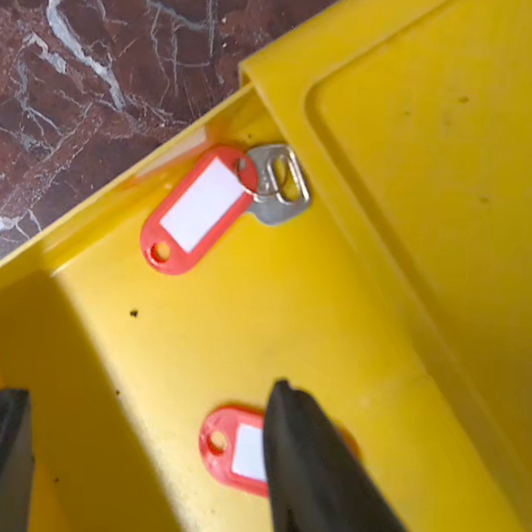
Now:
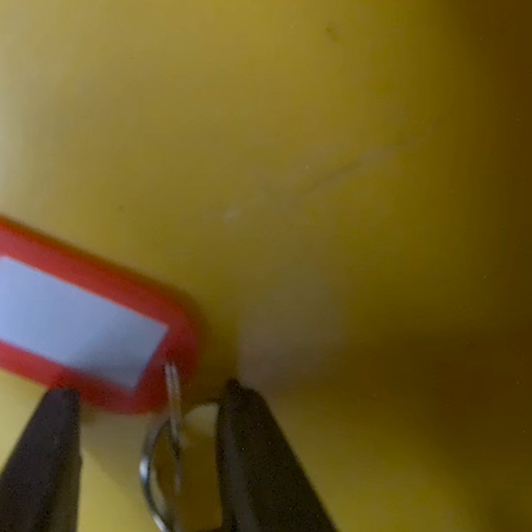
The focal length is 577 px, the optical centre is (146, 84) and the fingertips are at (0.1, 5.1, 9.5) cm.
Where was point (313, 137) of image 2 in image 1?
[404, 363]
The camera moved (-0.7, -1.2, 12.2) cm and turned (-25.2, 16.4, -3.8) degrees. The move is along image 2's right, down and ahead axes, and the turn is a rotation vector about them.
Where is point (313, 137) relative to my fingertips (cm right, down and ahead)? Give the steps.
In image 1: (404, 363)
Lens distortion: small
Without the rotation = (404, 363) rotated by (25.2, -16.4, 3.8) degrees = (199, 88)
Disparity in x = 199 − 313 = -114 px
Pixels from centre = 199 − 146 = 53 px
Depth = (focal length × move right − pixels from centre × move ahead) ÷ disparity = (577 × (-0.7) − 53 × 12.2) ÷ (-114) = (-403.9 − 646.6) ÷ (-114) = -1050.5 ÷ (-114) = 9.2 cm
Right of the camera = (x − centre x) × depth ÷ focal length = (313 − 146) × 9.2 ÷ 577 = 2.7 cm
Down from the camera = (y − centre y) × depth ÷ focal length = (137 − 84) × 9.2 ÷ 577 = 0.8 cm
Offset = (right, down, depth) − fingertips = (2.7, 0.8, 9.2) − (0.1, 5.1, 9.5) = (2.6, -4.3, -0.3) cm
Between the fingers? no
